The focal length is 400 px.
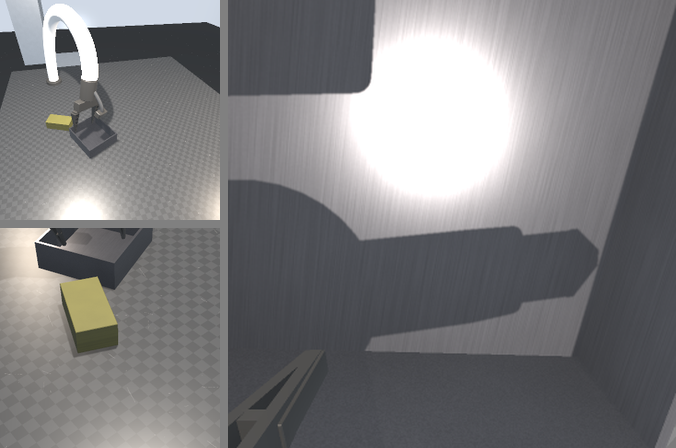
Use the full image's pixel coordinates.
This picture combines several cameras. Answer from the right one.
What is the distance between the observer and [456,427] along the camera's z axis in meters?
0.108

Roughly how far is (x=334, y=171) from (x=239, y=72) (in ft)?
0.105

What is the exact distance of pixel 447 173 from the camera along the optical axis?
121mm

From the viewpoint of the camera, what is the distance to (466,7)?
10.8 centimetres

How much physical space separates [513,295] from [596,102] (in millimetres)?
69

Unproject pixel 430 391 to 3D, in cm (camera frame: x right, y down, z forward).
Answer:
(-0.6, 5.0, 12.1)

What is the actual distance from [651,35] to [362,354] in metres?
0.135

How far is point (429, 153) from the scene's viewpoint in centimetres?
11.9

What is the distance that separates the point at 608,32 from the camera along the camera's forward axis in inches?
4.61

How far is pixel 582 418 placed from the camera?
4.70 inches

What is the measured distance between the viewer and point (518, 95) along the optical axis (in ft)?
0.387

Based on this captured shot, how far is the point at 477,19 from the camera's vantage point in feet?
0.360

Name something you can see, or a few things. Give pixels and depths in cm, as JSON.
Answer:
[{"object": "tray", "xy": [422, 209], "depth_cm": 12.3}]

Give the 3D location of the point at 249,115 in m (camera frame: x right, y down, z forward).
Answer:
(-0.051, -0.028, 0.107)
